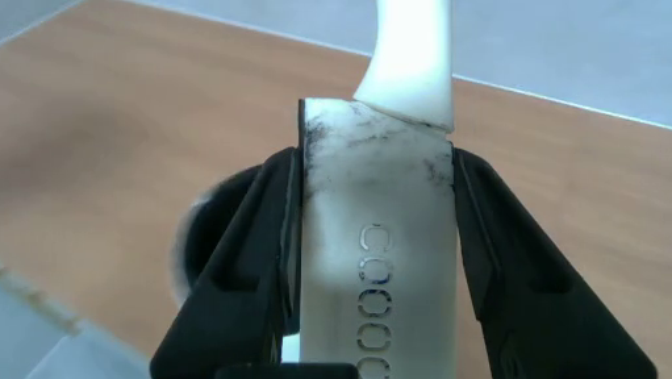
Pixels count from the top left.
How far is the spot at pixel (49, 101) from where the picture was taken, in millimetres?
Roughly 846 mm from the viewpoint.

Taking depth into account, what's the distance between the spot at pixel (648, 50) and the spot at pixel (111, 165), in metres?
Somewhere around 0.803 m.

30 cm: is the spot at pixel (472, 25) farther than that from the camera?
yes

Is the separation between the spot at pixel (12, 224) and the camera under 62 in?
yes

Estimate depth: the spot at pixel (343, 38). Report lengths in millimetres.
I'd say 767 mm.

